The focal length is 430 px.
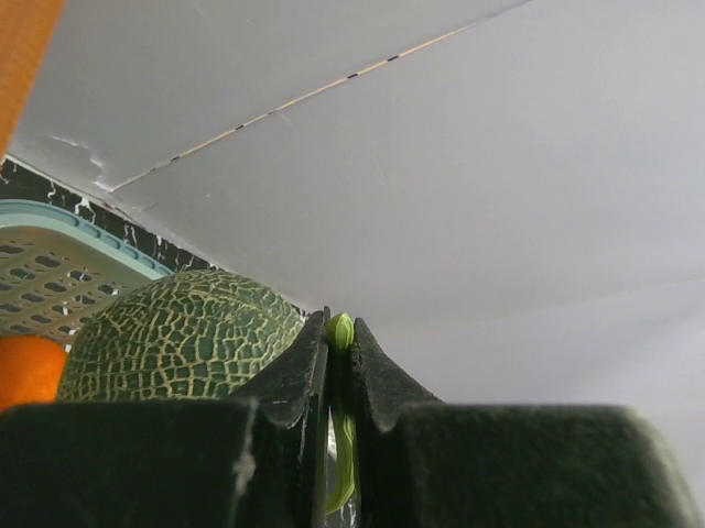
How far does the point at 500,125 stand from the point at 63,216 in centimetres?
41.3

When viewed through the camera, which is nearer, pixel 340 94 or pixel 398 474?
pixel 398 474

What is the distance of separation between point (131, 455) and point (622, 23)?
1.533 feet

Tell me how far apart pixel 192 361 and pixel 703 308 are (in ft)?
3.019

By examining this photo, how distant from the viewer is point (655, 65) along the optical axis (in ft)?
1.308

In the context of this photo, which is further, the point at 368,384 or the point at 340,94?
the point at 340,94

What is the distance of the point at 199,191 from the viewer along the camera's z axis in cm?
51.7

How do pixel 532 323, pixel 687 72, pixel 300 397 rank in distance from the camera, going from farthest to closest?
pixel 532 323
pixel 687 72
pixel 300 397

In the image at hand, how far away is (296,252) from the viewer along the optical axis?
67.5cm

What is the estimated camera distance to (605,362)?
89.4cm

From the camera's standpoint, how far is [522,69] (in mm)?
397

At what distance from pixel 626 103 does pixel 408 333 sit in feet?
2.384

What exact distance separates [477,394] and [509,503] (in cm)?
102.6

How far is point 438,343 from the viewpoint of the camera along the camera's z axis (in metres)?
1.050

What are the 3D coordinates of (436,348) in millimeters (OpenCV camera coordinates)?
(224, 198, 1052)

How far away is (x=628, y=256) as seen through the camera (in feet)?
2.428

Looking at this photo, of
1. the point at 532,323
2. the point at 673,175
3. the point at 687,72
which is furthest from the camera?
the point at 532,323

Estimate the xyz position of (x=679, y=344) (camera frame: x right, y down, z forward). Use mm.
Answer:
(655, 153, 834)

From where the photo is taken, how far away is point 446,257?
2.408ft

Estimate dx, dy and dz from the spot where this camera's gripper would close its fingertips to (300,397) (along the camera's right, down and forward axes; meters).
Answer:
(-0.006, 0.004, -0.073)

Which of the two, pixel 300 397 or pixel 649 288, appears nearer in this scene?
pixel 300 397

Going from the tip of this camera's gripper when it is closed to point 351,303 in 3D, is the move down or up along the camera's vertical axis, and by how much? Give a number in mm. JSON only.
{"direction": "down", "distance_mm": 56}

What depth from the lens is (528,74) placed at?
0.401 meters

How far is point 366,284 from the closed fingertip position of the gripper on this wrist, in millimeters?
664

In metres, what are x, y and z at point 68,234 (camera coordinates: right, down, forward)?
(-0.160, -0.019, 0.248)

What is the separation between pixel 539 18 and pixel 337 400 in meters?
0.369

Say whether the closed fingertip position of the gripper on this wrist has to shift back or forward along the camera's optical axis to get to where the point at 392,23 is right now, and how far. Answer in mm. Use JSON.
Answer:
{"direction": "forward", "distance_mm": 196}
